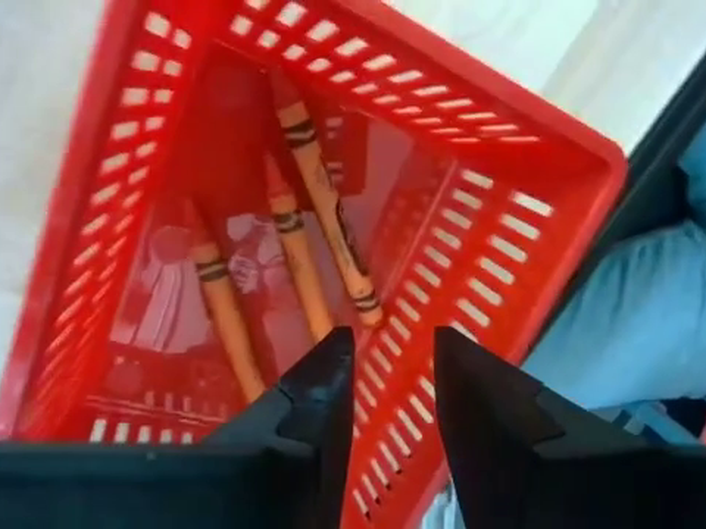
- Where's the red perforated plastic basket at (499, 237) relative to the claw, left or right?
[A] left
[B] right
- [B]
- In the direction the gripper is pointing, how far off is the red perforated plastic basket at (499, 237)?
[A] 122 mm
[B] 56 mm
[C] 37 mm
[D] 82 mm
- [C]
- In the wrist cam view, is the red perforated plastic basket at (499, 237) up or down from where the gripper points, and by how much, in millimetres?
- 16 mm up.
